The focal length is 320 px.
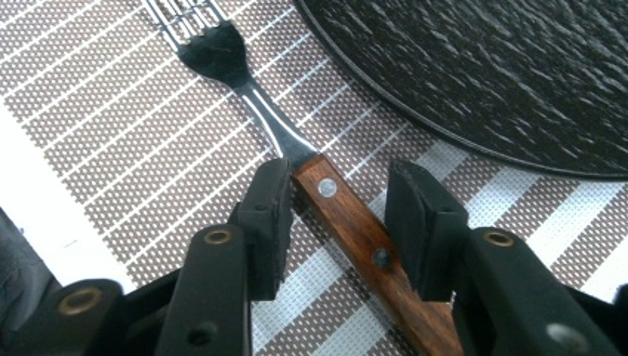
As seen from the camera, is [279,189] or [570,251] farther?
[570,251]

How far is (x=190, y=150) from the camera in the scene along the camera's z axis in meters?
0.11

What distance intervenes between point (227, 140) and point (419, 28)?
0.08 m

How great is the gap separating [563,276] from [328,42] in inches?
4.43

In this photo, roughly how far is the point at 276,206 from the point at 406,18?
0.08m

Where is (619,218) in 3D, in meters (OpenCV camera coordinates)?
(0.111, 0.015, 0.116)

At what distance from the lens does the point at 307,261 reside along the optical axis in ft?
0.35

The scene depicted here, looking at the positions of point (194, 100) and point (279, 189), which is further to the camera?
point (194, 100)

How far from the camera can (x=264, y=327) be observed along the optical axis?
0.10 m

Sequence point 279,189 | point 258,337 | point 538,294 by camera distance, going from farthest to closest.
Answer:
point 258,337
point 279,189
point 538,294

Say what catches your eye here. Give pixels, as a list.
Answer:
- fork (296,159)

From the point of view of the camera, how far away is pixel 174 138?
0.12 meters

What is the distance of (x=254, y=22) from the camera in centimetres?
12.5

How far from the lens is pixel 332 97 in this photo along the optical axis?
0.394 feet

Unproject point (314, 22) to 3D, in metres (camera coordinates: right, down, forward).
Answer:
(0.001, -0.048, 0.099)

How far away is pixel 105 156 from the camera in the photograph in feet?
0.37

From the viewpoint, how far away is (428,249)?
7.3 cm

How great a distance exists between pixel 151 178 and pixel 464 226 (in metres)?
0.10
